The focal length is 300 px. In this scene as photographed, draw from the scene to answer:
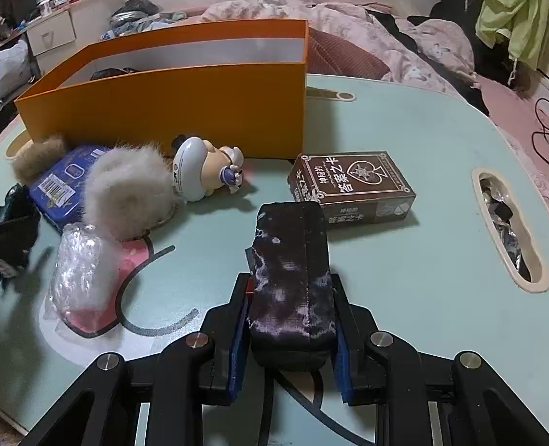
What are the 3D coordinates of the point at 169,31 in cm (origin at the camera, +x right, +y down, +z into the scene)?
(-10.2, -18.0, 22.7)

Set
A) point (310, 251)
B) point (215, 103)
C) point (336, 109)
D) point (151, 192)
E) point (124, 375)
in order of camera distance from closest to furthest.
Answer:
1. point (124, 375)
2. point (310, 251)
3. point (151, 192)
4. point (215, 103)
5. point (336, 109)

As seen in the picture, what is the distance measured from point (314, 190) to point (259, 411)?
9.8 cm

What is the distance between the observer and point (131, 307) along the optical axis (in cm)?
12.2

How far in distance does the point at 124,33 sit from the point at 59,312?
1.494m

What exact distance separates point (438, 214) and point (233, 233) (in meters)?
0.116

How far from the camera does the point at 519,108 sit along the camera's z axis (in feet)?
1.901

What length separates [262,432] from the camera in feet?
0.291

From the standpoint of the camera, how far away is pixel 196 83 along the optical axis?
0.146 m

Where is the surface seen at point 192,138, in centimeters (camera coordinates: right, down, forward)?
(-4.3, -4.3, 14.7)

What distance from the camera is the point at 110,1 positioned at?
3.349ft

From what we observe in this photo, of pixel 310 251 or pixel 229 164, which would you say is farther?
pixel 229 164

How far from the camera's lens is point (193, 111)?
161 millimetres

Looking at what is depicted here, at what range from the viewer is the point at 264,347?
8.7 cm

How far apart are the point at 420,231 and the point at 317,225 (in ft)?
0.234

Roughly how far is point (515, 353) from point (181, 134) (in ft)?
0.693

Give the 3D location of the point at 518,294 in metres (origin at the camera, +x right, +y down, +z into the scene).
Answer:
(0.128, 0.040, 0.115)

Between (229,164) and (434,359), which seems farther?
(229,164)

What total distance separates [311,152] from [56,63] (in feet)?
5.206

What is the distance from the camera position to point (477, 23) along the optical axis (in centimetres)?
62.2

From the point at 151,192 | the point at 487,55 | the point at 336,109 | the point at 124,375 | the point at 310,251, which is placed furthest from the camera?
the point at 487,55

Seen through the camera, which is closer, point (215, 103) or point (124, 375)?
point (124, 375)

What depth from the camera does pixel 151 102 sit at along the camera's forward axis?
6.19 inches
